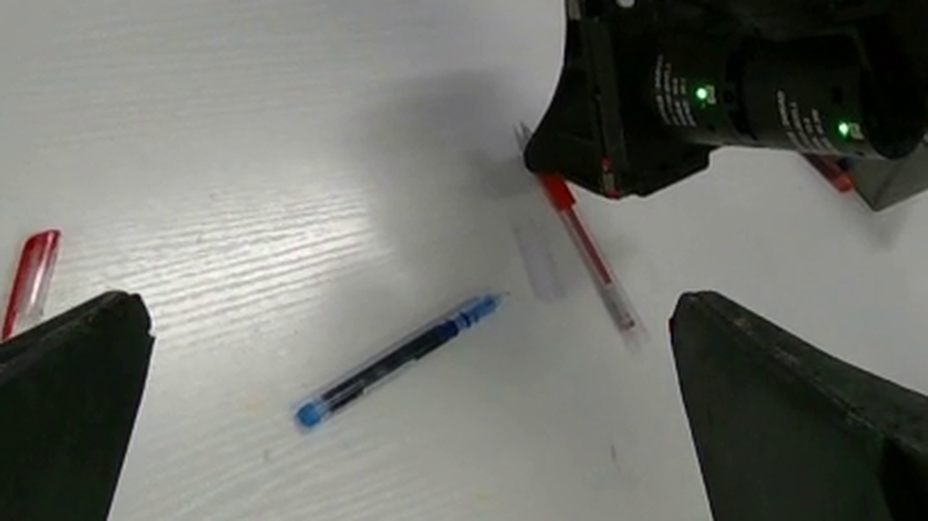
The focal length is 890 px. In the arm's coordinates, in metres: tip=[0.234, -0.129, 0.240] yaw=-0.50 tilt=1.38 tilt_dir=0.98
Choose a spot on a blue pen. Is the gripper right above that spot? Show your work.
Blue pen: at (337, 397)
Spot straight below the gripper: (183, 510)
Error right in the picture ≈ 0.058 m
Error up in the picture ≈ 0.050 m
Picture right, in the arm's axes = (cos(yaw), sin(yaw)) = (cos(-0.50), sin(-0.50)) = (0.878, -0.479)
Picture up, in the arm's axes = (-sin(yaw), cos(yaw)) = (0.479, 0.878)
Move = error right × picture right + error up × picture up = 0.058 × (0.878, -0.479) + 0.050 × (0.479, 0.878) = (0.075, 0.016) m
New position = tip + move = (0.234, -0.129) + (0.075, 0.016) = (0.309, -0.113) m
Distance to move = √(0.075² + 0.016²) = 0.077 m
Lined up (within 0.02 m)? 0.077 ≥ 0.02, so no
